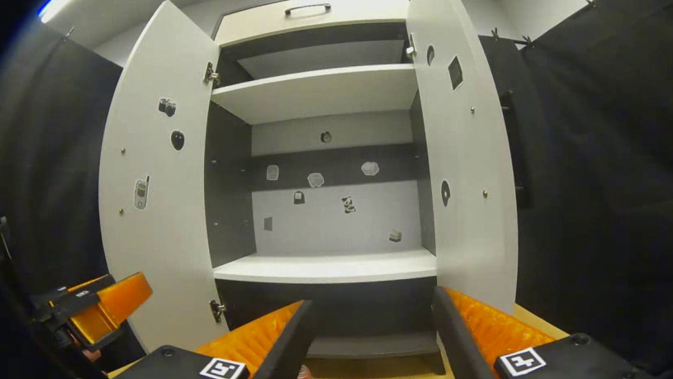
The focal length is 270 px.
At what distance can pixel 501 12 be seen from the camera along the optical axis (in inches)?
52.91

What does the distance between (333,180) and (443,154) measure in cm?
42.7

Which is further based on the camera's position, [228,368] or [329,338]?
[329,338]

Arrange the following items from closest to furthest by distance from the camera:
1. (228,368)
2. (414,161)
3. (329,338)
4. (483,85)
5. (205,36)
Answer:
1. (228,368)
2. (483,85)
3. (205,36)
4. (329,338)
5. (414,161)

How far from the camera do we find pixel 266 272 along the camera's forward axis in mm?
520

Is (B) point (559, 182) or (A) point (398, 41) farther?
(B) point (559, 182)

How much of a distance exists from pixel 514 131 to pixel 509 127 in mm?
29

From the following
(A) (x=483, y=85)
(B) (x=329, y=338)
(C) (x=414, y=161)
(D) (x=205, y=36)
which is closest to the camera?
(A) (x=483, y=85)

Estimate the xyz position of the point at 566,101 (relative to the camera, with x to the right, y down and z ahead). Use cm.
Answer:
(97.5, -43.3, 74.8)

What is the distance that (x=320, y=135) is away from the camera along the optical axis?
2.637 feet

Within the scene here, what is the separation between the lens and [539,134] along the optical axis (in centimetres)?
84.0

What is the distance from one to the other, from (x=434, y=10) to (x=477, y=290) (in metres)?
0.484

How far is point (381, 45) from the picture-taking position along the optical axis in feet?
2.044

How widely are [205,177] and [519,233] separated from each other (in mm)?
1060

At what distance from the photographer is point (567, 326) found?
68.3 cm

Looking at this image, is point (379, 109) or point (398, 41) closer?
point (398, 41)

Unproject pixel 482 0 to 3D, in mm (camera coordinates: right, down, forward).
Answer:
(1139, -1789, 1376)

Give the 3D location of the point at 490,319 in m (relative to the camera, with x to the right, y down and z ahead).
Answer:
(0.070, 0.071, 0.094)

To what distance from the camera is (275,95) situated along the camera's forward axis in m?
0.600

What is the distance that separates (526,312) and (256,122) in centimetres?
118.2

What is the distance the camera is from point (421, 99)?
51.8 cm

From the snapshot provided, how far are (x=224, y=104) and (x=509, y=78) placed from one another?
1.118 metres

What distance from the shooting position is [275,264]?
598 mm
